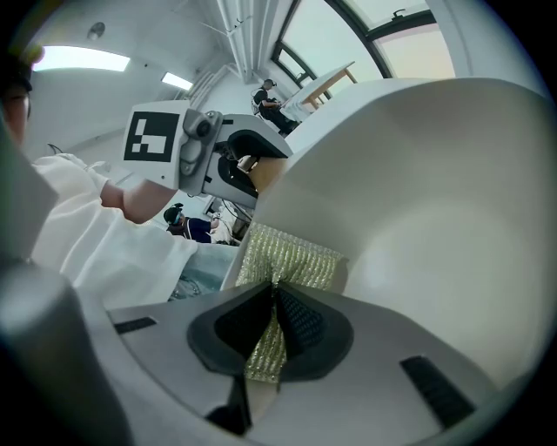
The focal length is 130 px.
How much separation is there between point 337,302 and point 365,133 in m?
0.146

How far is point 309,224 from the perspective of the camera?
0.441 feet

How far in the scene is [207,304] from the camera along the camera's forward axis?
63 millimetres

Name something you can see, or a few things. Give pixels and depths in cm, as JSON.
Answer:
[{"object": "scrubber", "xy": [286, 257], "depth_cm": 12.4}]

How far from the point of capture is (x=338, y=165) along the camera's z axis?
119 mm

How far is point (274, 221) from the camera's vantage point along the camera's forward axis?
0.426 ft

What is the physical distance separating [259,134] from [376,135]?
0.400 feet

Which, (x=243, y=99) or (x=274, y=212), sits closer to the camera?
(x=274, y=212)

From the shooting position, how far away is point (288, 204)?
130 mm

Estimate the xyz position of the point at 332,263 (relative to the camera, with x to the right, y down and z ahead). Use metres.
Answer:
(0.056, 0.045, 0.125)

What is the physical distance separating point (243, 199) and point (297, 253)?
83 mm

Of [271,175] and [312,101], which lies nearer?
[271,175]

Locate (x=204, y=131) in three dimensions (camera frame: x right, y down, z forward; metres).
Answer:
(-0.070, -0.084, 0.103)

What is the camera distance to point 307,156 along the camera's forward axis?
0.116 meters

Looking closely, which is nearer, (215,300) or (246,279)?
(215,300)

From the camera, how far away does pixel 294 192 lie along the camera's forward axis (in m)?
0.128

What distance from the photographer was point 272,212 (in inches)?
5.07

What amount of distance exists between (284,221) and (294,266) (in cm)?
4.6
